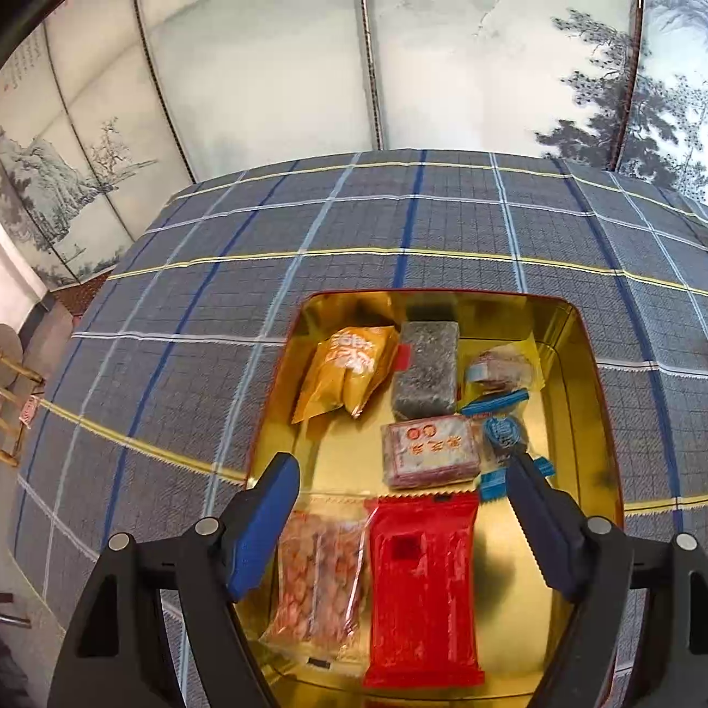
Q: The peanut bag at (320,571) doesn't move. Which way, right or left, does the pink pack at (431,450) need to travel in the image to reach it?
1. left 2. right
A: 1
Q: in this photo, which way does the yellow bag at (347,371) have to slide to end up at the gold tin at (594,403): right or left?
1. left 2. right
A: 2
Q: which way does the red pack at (422,583) need to move to get to the gold tin at (594,403)? left or right?
1. left 2. right
A: 2
Q: I'm curious, is the pink pack at (431,450) wider than 9 cm?
1. Yes 2. No
A: 2
Q: With fingers that open to 2 cm, is the grey seed bar narrow enough for the gripper to close around it?
1. Yes 2. No
A: 2
Q: The location of the grey seed bar at (425,369): how do I move the yellow bag at (347,371) there, using the camera's left/right, up/down and forward/back?
1. 4.4 cm to the right, 0.1 cm up, 0.7 cm forward 2. 4.4 cm to the left, 0.1 cm up, 0.7 cm forward
A: 1
Q: Is the peanut bag at (320,571) down or up from the pink pack at (431,450), going by the image?
1. up 2. down
A: 2
Q: If the robot picked up the red pack at (422,583), which way would it have to carry it in the image to reach the pink pack at (431,450), down or up?
1. down 2. up
A: 2
